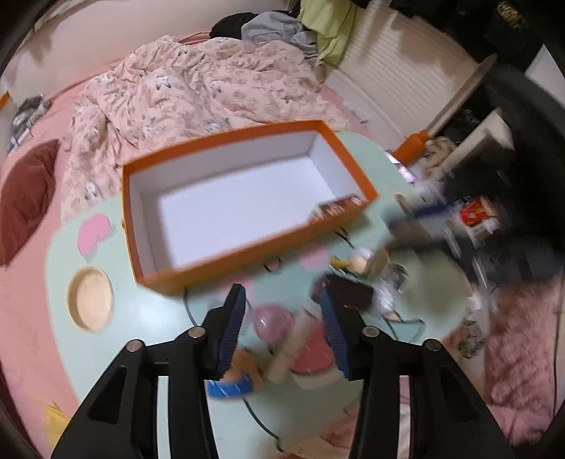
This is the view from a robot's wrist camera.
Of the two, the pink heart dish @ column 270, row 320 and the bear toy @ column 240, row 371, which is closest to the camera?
The bear toy.
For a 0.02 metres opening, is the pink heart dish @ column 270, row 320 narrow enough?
No.
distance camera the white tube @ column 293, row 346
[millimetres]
About 186 millimetres.
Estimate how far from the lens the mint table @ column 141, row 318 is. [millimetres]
About 177 millimetres.
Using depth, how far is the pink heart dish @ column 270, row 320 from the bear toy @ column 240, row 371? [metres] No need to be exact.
About 0.06 metres.
